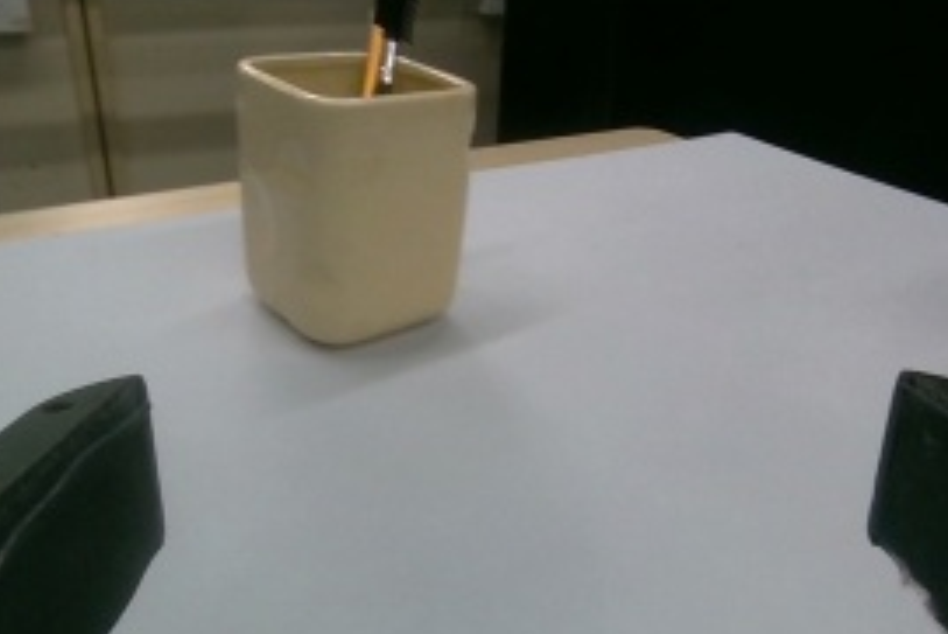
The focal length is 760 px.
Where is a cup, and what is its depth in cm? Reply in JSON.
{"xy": [351, 194], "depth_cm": 29.5}
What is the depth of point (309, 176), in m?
0.292
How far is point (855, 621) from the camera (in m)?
0.230
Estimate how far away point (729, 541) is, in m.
0.255
